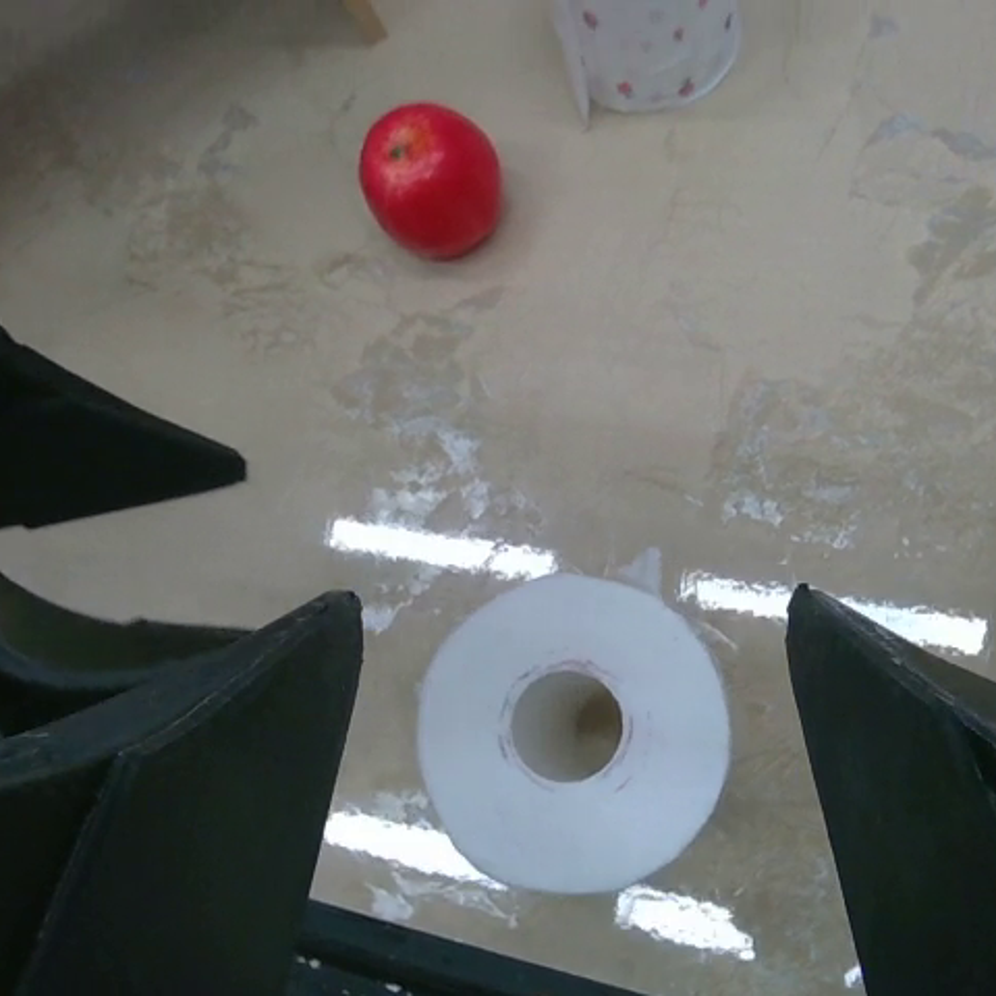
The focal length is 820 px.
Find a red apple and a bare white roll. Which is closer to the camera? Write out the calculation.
Red apple: pixel (430, 175), depth: about 42.1 cm
Bare white roll: pixel (513, 679), depth: about 28.8 cm
Depths: 28.8 < 42.1
Closer: bare white roll
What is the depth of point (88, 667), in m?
0.166
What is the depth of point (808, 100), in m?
0.461
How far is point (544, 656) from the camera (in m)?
0.288
